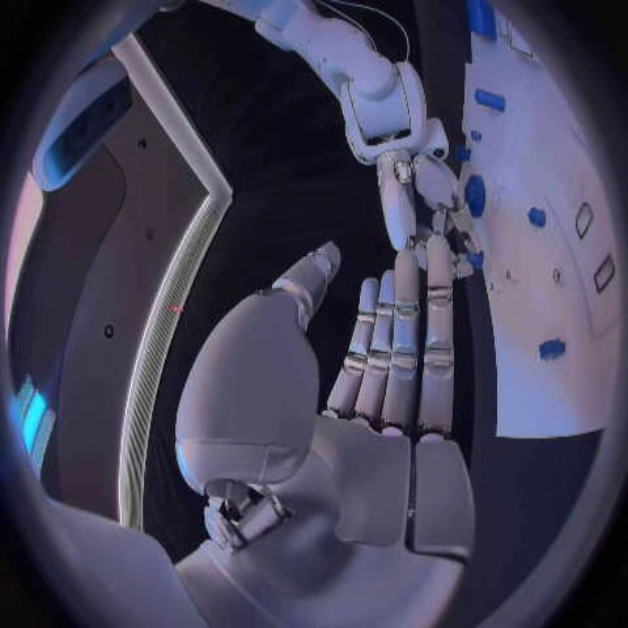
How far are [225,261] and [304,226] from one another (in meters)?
0.583

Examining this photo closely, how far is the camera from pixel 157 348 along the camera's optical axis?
999 millimetres

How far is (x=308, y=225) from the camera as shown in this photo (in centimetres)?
88.6

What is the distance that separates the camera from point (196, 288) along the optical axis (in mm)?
1149

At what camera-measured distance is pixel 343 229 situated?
797mm

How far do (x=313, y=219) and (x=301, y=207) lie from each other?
0.127 m

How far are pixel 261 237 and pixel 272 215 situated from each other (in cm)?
13.8

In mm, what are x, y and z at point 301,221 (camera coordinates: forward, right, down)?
(912, -88, -397)

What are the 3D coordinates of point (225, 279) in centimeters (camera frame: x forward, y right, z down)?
(103.1, -57.9, -17.5)

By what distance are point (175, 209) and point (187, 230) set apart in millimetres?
160

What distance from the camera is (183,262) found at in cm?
109.7

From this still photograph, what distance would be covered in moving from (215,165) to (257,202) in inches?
18.35

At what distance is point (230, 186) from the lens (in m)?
1.255

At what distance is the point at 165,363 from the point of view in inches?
42.37

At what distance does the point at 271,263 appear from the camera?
909 millimetres

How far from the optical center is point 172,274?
1.027 m

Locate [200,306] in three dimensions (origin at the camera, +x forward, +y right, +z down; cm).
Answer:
(106.5, -79.6, -4.0)

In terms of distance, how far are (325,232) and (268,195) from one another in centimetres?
57.3
